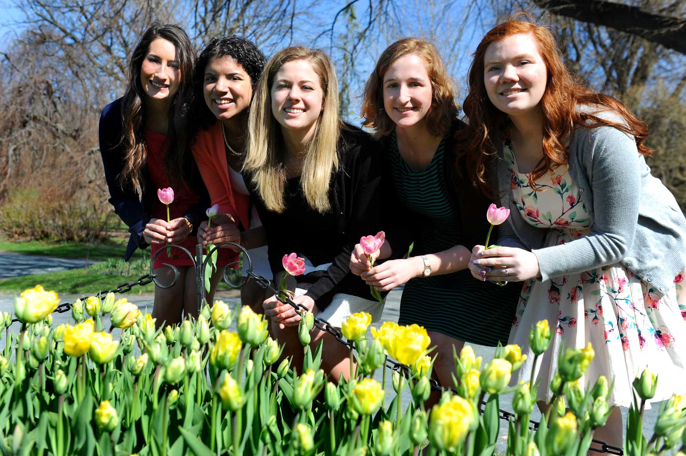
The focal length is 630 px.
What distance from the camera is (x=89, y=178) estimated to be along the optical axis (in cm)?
977

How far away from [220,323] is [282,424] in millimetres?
281

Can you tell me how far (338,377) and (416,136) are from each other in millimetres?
904

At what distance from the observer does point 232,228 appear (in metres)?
2.41

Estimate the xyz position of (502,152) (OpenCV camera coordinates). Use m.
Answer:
(0.53, -0.25, 2.09)

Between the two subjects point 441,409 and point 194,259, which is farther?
point 194,259

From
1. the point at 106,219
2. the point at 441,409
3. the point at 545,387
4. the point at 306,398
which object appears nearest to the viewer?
the point at 441,409

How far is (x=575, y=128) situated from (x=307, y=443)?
133 centimetres

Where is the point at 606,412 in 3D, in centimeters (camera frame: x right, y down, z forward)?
(48, 33, 113)

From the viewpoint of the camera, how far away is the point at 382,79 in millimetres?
2277

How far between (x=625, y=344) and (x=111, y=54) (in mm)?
7727

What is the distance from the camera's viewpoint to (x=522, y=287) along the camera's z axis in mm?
2199

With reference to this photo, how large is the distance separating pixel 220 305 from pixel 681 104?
9364 mm

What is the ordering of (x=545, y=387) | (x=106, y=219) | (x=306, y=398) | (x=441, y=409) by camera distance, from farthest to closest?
(x=106, y=219)
(x=545, y=387)
(x=306, y=398)
(x=441, y=409)

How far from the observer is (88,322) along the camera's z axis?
127 centimetres

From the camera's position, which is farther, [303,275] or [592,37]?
[592,37]

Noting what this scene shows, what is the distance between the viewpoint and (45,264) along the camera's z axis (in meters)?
8.81

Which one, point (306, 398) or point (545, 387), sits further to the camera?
point (545, 387)

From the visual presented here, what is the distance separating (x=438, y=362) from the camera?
7.05 feet

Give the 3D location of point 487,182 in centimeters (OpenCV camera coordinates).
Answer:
(48, -15, 208)

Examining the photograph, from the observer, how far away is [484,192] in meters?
2.07

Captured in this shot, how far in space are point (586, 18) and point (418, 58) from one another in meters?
4.67

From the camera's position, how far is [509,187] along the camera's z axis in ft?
6.79
